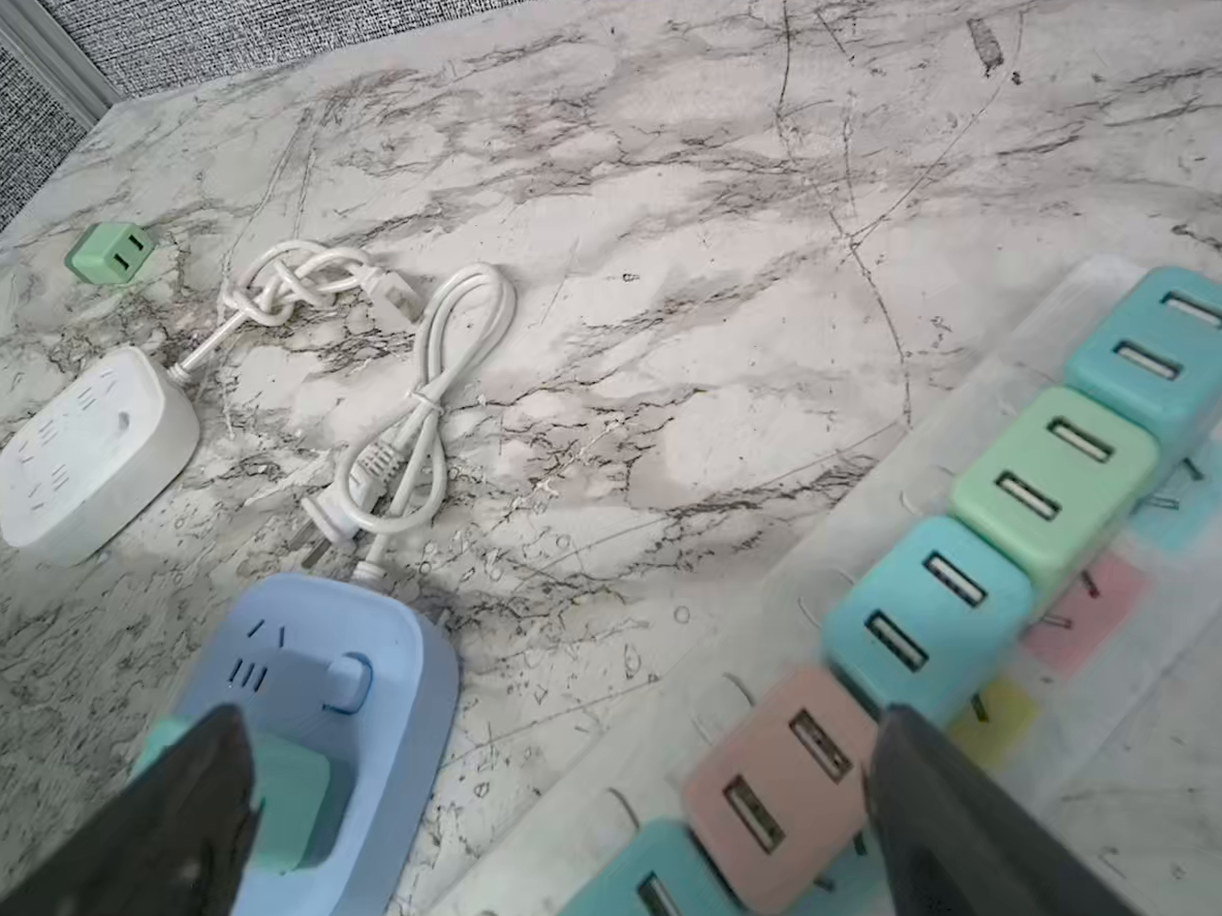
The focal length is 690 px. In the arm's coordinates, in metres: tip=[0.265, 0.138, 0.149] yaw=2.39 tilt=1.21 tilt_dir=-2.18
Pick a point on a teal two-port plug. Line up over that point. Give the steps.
Teal two-port plug: at (930, 619)
Where the gripper would land: (749, 888)
Gap right in the picture ≈ 0.056 m
Gap up in the picture ≈ 0.033 m
Picture right, in the arm's axes = (cos(yaw), sin(yaw)) = (cos(2.39), sin(2.39)) = (-0.731, 0.683)
Picture up, in the arm's axes = (-sin(yaw), cos(yaw)) = (-0.683, -0.731)
Move = gap right × picture right + gap up × picture up = 0.056 × (-0.731, 0.683) + 0.033 × (-0.683, -0.731) = (-0.063, 0.014) m
Goal = tip + move = (0.265, 0.138) + (-0.063, 0.014) = (0.202, 0.152) m
Distance to move = √((-0.063)² + 0.014²) = 0.065 m
Lined up already (within 0.02 m)? 0.065 ≥ 0.02, so no
